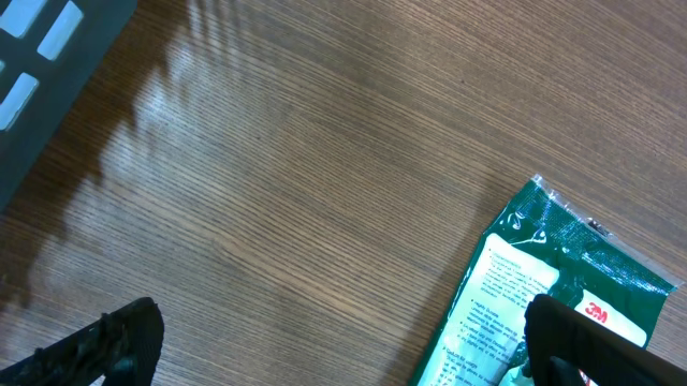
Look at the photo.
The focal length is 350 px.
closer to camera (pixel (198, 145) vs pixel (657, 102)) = Pixel (198, 145).
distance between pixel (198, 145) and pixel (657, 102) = 12.9 inches.
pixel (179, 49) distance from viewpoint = 8.2 inches.
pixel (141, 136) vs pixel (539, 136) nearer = Pixel (141, 136).
